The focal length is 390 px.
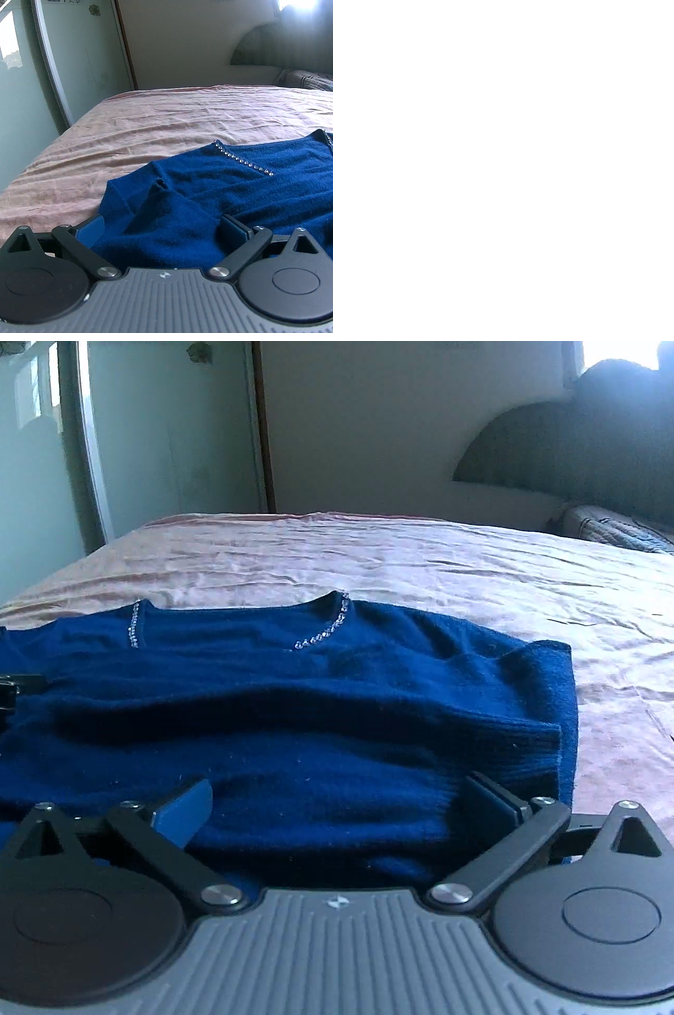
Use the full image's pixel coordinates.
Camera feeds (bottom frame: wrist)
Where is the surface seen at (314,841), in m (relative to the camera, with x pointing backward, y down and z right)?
(-0.125, 0.056, -0.008)

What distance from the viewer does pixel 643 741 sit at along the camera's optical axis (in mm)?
154

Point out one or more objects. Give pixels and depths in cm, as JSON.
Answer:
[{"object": "quilted pillow", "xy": [624, 533], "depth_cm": 61.8}]

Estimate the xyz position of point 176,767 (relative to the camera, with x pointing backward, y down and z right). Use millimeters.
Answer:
(-155, 38, -69)

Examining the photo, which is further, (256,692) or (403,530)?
(403,530)

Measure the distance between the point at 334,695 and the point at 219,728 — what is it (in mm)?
53

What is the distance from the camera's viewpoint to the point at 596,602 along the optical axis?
11.43 inches

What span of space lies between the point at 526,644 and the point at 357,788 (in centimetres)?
15.1

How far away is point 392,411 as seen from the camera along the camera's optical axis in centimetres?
110.4

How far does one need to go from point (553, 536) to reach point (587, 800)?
0.464 meters

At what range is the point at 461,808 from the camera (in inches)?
5.18

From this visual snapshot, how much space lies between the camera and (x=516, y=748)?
144mm

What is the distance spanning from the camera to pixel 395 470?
122.8cm

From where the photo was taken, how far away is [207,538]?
52.0 centimetres

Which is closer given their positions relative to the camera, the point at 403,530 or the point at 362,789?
the point at 362,789

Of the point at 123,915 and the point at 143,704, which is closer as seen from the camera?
the point at 123,915

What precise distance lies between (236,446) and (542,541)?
47.15 inches

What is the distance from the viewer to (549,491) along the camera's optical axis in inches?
40.72
